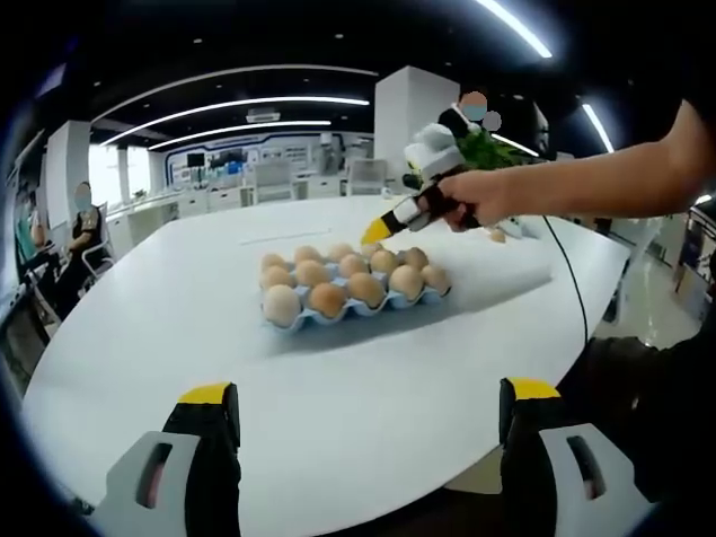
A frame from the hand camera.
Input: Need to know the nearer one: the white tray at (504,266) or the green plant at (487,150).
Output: That's the white tray.
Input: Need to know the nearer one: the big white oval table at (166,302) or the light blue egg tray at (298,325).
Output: That's the light blue egg tray.
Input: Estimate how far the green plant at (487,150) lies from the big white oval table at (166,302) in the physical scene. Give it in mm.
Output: roughly 956 mm
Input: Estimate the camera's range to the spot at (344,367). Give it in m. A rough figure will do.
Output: It's 0.22 m away.
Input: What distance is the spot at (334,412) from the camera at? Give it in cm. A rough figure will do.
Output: Its depth is about 17 cm.
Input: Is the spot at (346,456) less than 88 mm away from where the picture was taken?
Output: No
